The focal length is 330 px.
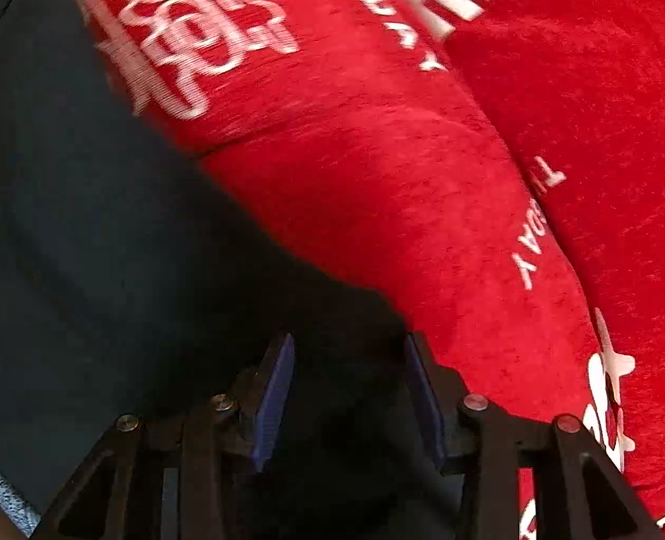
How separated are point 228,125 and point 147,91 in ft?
0.184

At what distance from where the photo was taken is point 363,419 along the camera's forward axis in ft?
0.381

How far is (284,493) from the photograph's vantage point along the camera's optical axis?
95 mm

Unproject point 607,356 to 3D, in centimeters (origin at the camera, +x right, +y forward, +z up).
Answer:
(34.3, 29.1, -11.3)

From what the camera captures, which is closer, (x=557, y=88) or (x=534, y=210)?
(x=557, y=88)

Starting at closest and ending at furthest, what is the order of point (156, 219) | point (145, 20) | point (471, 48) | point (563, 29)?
point (156, 219)
point (145, 20)
point (563, 29)
point (471, 48)

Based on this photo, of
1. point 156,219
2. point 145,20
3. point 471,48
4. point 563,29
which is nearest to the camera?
point 156,219

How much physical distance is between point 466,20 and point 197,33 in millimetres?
263

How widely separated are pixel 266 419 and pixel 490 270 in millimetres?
198

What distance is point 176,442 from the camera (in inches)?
2.66

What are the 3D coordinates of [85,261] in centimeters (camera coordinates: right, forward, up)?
(-8.7, 9.1, 0.2)

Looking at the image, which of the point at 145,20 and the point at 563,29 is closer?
the point at 145,20

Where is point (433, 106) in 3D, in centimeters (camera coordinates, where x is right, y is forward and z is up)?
(9.4, 27.0, 15.4)

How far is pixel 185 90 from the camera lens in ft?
0.519

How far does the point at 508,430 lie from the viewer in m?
0.064

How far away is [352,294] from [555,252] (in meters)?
0.281

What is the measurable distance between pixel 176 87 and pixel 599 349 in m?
0.468

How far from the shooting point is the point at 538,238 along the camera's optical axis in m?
0.280

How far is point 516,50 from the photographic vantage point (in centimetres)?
22.4

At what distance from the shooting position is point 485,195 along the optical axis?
0.248 metres

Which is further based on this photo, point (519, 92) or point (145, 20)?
point (519, 92)

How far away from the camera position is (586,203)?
0.244 metres
